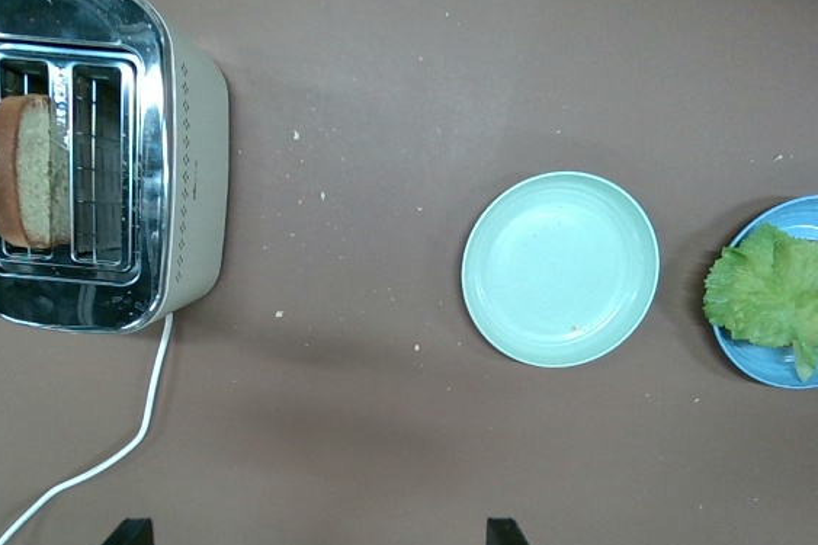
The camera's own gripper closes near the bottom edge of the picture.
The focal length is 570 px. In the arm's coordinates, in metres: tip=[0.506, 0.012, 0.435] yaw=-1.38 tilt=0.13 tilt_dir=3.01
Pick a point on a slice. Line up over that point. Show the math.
Slice: at (25, 150)
Going straight down, the gripper lands at: (365, 286)
Offset right in the picture ≈ -0.214 m
Offset up in the picture ≈ 0.129 m
Picture right, in the arm's axes = (cos(yaw), sin(yaw)) = (cos(-1.38), sin(-1.38)) = (0.190, -0.982)
Picture up, in the arm's axes = (-sin(yaw), cos(yaw)) = (0.982, 0.190)
Move = offset right × picture right + offset up × picture up = -0.214 × (0.190, -0.982) + 0.129 × (0.982, 0.190) = (0.086, 0.235) m
Goal = tip + move = (0.506, 0.012) + (0.086, 0.235) = (0.592, 0.247) m
Length of the move = √(0.086² + 0.235²) = 0.250 m
Lined up already (within 0.02 m)? 0.250 ≥ 0.02, so no
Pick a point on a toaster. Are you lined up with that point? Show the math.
Toaster: at (138, 96)
Going straight down, the gripper lands at: (365, 286)
Offset right in the picture ≈ -0.150 m
Offset up in the picture ≈ 0.166 m
Picture right, in the arm's axes = (cos(yaw), sin(yaw)) = (cos(-1.38), sin(-1.38)) = (0.190, -0.982)
Picture up, in the arm's axes = (-sin(yaw), cos(yaw)) = (0.982, 0.190)
Move = offset right × picture right + offset up × picture up = -0.150 × (0.190, -0.982) + 0.166 × (0.982, 0.190) = (0.135, 0.179) m
Goal = tip + move = (0.506, 0.012) + (0.135, 0.179) = (0.641, 0.191) m
Length of the move = √(0.135² + 0.179²) = 0.224 m
Lined up (within 0.02 m)? 0.224 ≥ 0.02, so no
